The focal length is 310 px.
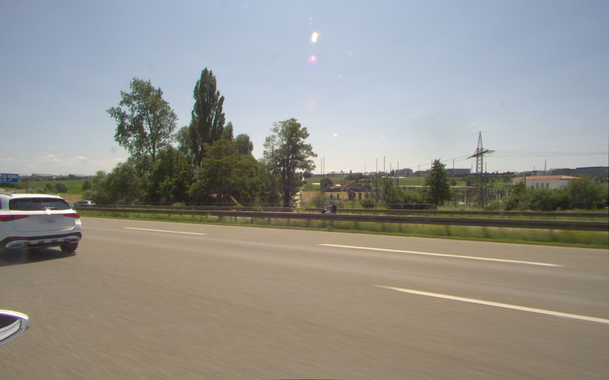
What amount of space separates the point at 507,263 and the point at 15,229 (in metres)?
11.1

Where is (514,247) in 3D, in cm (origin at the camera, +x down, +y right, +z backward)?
(161, 677, -1007)

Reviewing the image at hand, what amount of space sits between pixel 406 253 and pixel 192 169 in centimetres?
7210

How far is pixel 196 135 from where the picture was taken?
6926cm

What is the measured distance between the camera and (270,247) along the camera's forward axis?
32.6 feet

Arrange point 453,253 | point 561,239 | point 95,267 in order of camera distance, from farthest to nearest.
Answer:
point 561,239 → point 453,253 → point 95,267

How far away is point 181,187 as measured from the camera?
5909 cm

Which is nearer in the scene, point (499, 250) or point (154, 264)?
point (154, 264)

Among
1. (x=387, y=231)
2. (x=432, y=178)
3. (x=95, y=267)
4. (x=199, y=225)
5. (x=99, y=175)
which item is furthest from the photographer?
(x=432, y=178)

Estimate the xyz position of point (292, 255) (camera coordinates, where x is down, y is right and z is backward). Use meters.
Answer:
(1.55, -0.32, -8.43)

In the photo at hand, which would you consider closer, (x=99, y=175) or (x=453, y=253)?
(x=453, y=253)

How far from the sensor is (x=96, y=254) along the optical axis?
854 centimetres

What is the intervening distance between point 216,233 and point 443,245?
9313mm

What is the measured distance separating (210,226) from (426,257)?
516 inches

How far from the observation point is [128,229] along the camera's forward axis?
52.4ft

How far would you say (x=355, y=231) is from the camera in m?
14.0

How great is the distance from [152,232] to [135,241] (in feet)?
10.2

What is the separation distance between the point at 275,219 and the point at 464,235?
32.8ft

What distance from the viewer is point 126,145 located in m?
68.3

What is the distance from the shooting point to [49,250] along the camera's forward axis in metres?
6.86

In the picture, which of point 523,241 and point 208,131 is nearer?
point 523,241

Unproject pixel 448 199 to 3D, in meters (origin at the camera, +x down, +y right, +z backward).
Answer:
(0.95, 36.07, -78.22)

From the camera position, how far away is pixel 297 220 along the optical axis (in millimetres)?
18307
